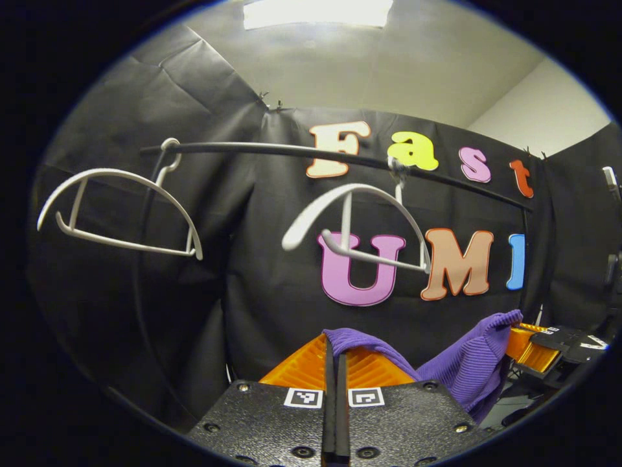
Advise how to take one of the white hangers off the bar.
Grip the hanger securely and lift it so its hook clears the bar before pulling it away.
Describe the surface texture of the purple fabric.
The purple fabric has a ribbed texture with fine parallel lines.
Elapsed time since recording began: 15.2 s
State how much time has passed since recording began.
15.2 s have passed since recording began.
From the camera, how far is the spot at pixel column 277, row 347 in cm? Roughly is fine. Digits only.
62
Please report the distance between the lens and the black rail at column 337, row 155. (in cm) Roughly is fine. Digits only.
28
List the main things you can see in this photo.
In view are two white hangers on a black rail, colorful letters on a dark backdrop, purple fabric, and a gripper with orange fingers, with part of another similar device at the right.
